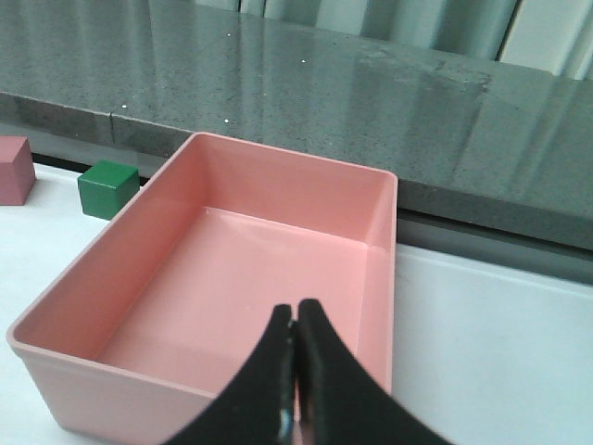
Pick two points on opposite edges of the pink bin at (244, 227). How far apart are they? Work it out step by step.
Real span ≈ 25.2 cm
Edge pixels: (50, 285), (393, 294)
Apparent span = √((393 − 50)² + (294 − 285)²) = 343 px
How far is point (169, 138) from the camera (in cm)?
55.5
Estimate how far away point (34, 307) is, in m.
0.299
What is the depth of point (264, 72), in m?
0.759
